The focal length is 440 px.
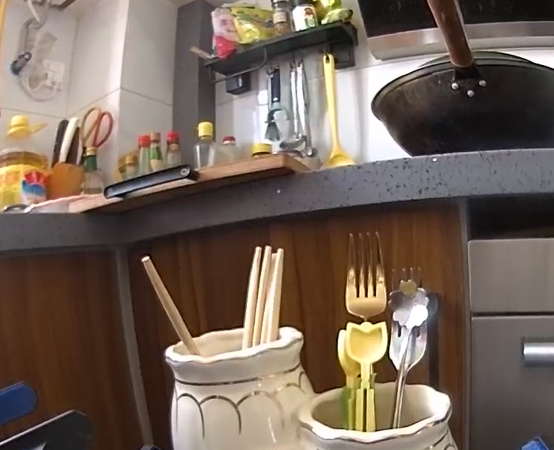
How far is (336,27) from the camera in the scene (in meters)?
0.995

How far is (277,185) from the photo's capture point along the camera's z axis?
0.476 m

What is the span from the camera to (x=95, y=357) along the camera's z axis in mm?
555

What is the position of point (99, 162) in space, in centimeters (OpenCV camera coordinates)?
(-44.9, -17.6, 103.5)

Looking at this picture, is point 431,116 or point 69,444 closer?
point 69,444

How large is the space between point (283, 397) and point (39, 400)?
1.342 feet

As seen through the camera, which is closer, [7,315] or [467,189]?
[467,189]

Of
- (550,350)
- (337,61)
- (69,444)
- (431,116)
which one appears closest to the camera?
(69,444)

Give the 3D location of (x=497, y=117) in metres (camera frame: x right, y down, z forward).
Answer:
(0.299, -0.166, 0.548)

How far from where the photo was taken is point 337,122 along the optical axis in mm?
1029

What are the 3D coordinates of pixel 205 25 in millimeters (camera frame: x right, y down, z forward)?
(-232, -617, 1223)

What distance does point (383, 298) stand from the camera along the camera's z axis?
281 millimetres

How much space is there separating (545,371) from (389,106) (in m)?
0.457

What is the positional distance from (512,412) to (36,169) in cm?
102.7

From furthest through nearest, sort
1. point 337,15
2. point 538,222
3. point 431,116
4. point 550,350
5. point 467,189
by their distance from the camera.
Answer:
point 337,15 > point 431,116 > point 538,222 > point 467,189 > point 550,350

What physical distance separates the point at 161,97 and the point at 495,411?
1142mm

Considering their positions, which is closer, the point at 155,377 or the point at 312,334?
the point at 312,334

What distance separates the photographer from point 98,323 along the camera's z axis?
0.573m

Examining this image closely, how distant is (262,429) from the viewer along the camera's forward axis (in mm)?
206

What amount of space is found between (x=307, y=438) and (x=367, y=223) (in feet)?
0.956

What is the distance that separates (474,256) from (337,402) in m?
0.242

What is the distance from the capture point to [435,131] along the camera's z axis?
609mm

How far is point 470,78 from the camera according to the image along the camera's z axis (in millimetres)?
526
